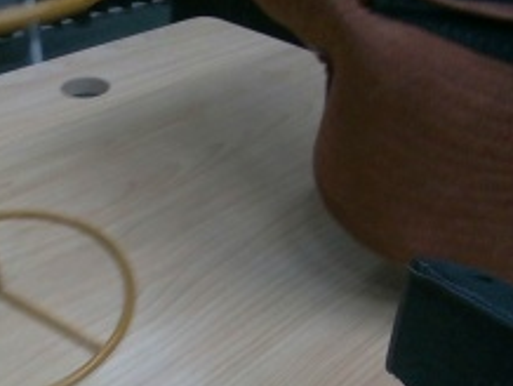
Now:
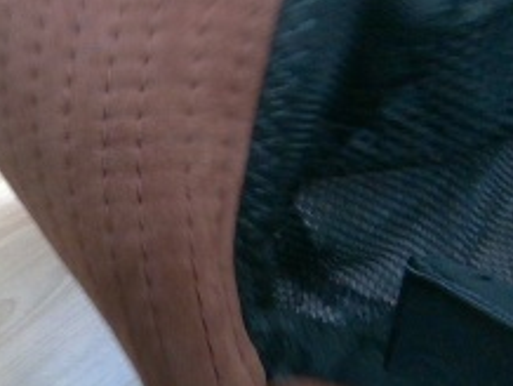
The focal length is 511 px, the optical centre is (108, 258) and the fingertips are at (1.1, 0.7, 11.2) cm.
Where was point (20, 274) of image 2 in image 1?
[183, 148]
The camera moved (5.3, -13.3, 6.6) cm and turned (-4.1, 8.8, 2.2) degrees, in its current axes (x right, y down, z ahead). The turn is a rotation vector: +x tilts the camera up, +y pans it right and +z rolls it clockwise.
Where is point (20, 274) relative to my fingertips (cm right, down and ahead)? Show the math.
Match in image 1: (183, 148)
Lens distortion: small
Corrected for the turn = (183, 148) rotated by (4.1, -8.8, -2.2) degrees = (100, 109)
Parallax in y = 109 - 274 = -165 px
Pixels from centre = 109 - 258 = -149 px
Depth = (focal length × move down - pixels from centre × move ahead) / parallax = (511 × (-13.3) - (-149) × 6.6) / (-165) = (-6796.3 - (-983.4)) / (-165) = -5812.9 / (-165) = 35.2 cm
Right of the camera = (x - centre x) × depth / focal length = (20 - 108) × 35.2 / 511 = -6.1 cm
Down from the camera = (y - centre y) × depth / focal length = (274 - 258) × 35.2 / 511 = 1.1 cm
Offset = (right, down, depth) - fingertips = (-6.1, 1.1, 35.2) - (1.1, 0.7, 11.2) = (-7.2, 0.4, 24.0) cm
Would closing now pinch that exact spot? no
